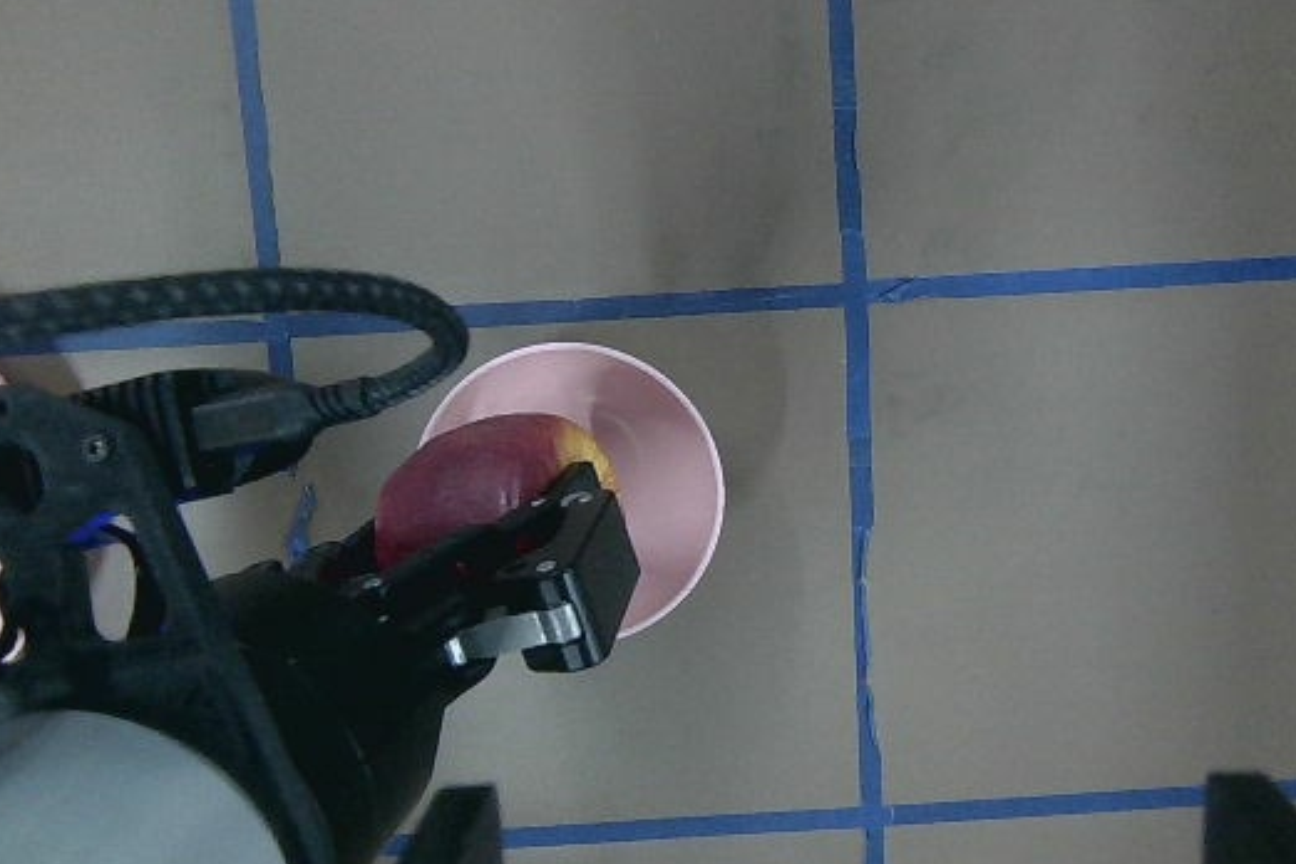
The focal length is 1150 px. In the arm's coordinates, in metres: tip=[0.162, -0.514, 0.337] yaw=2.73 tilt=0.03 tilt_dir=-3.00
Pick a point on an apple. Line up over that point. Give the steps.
Apple: pixel (475, 472)
Where the gripper would land: (776, 456)
Gap right in the image ~ -0.095 m
Gap up in the image ~ 0.018 m
Image right, in the arm's axes = (cos(yaw), sin(yaw)) = (cos(2.73), sin(2.73)) = (-0.916, 0.400)
Image up, in the arm's axes = (-sin(yaw), cos(yaw)) = (-0.400, -0.916)
Move = gap right * image right + gap up * image up = -0.095 * (-0.916, 0.400) + 0.018 * (-0.400, -0.916) = (0.080, -0.054) m
Target = tip + move = (0.162, -0.514) + (0.080, -0.054) = (0.242, -0.568) m
Distance to move = sqrt(0.080**2 + (-0.054)**2) = 0.097 m
Lined up to begin with (within 0.02 m)? 0.097 >= 0.02, so no
